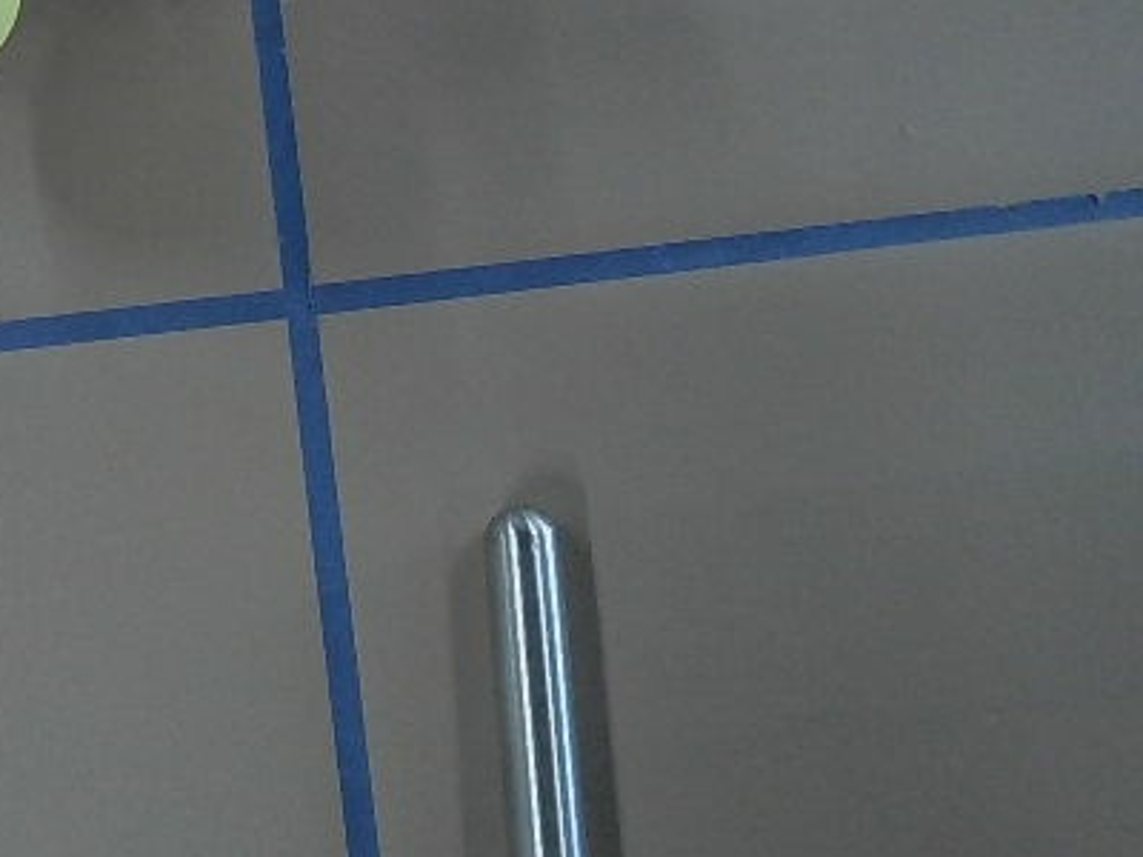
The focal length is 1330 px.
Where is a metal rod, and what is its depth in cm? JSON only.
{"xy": [524, 541], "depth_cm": 41.2}
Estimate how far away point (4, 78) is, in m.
0.44
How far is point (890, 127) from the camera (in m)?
0.44
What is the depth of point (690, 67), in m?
0.44
